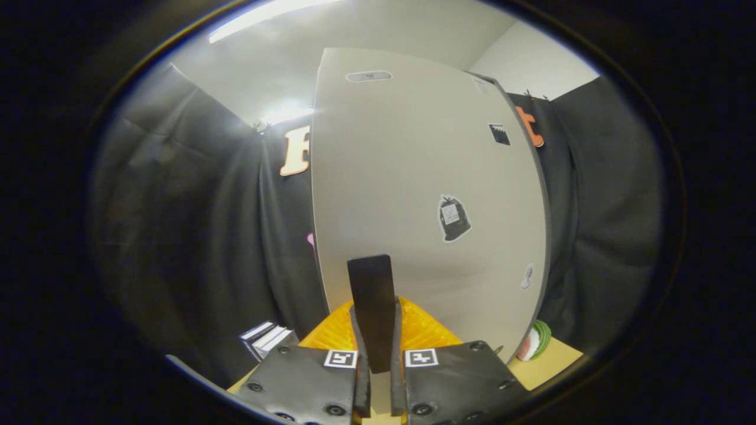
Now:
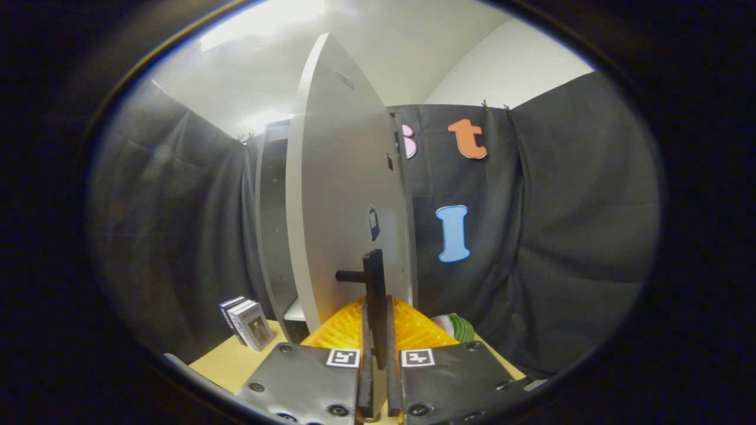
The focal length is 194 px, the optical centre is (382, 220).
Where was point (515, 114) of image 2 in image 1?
[557, 105]
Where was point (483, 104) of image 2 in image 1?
[526, 93]
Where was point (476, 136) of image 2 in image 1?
[531, 124]
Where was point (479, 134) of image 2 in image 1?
[533, 123]
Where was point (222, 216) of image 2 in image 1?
[236, 216]
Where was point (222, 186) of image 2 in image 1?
[237, 179]
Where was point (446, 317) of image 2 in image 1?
[532, 324]
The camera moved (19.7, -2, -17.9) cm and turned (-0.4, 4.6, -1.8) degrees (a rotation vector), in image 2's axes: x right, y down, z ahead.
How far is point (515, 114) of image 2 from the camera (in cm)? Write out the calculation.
In image 1: (557, 105)
Lens distortion: too large to triangulate
Estimated depth ~ 76.4 cm
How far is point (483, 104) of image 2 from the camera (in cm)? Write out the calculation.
In image 1: (526, 93)
Lens distortion: too large to triangulate
Estimated depth ~ 87.0 cm
